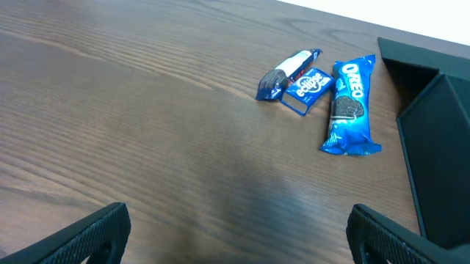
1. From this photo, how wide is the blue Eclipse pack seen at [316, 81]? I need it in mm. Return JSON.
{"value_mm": 35}
